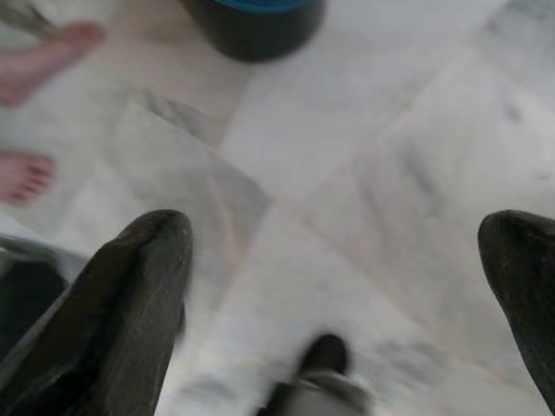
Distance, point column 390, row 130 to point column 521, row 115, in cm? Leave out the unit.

20.8

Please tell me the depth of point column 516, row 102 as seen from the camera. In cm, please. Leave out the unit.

70.9

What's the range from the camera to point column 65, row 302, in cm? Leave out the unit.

6.3

